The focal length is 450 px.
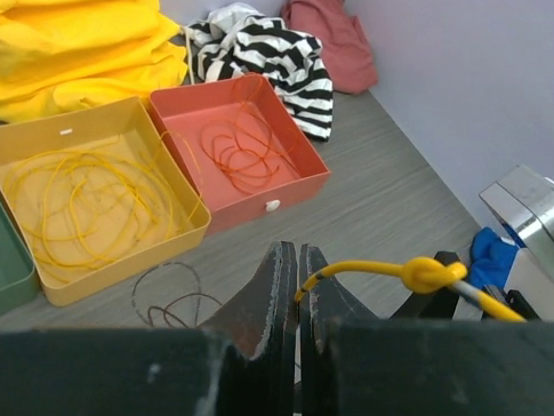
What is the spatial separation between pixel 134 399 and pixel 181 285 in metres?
0.52

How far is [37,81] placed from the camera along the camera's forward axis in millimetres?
550

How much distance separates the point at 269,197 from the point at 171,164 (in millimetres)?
125

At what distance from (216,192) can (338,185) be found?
0.635 ft

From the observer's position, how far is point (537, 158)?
0.67 m

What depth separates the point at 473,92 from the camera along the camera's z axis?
71.8 centimetres

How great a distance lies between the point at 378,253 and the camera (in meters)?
0.65

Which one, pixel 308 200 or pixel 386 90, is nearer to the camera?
pixel 308 200

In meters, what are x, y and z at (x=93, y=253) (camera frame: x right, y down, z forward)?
(-0.207, 0.051, 0.519)

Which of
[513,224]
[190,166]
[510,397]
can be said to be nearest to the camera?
[510,397]

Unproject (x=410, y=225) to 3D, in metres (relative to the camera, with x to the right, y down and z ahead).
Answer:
(0.209, 0.028, 0.691)

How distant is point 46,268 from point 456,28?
679mm

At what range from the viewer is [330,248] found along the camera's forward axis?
0.62 metres

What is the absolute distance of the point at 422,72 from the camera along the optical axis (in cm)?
78.6

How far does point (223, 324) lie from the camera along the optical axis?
0.08m

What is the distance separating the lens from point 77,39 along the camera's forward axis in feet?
1.73

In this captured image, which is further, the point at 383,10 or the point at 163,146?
the point at 383,10

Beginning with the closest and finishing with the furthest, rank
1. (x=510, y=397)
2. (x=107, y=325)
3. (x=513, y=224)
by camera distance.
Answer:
(x=510, y=397)
(x=513, y=224)
(x=107, y=325)

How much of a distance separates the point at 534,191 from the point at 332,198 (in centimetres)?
50.3

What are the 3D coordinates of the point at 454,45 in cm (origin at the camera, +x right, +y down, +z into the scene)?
(29.3, -27.0, 71.7)

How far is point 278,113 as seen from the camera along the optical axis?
26.39 inches

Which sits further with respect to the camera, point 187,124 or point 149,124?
point 187,124

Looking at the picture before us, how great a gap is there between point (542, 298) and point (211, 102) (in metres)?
0.56
